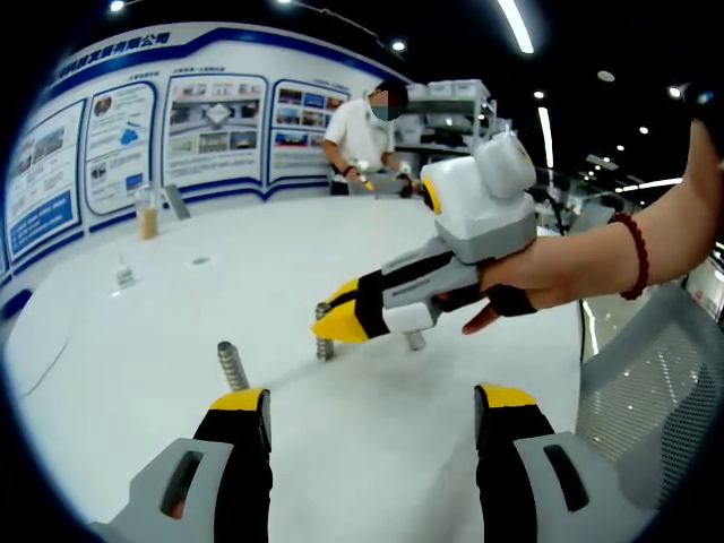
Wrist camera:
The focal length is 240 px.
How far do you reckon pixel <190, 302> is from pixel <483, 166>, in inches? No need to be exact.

14 in

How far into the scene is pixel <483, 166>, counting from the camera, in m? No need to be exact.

0.11 m

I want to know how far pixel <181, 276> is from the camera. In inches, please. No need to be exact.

13 in

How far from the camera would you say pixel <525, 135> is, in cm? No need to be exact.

341 cm

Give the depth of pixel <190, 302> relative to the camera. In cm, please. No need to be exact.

27 cm

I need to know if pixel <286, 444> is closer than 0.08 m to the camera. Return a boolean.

false

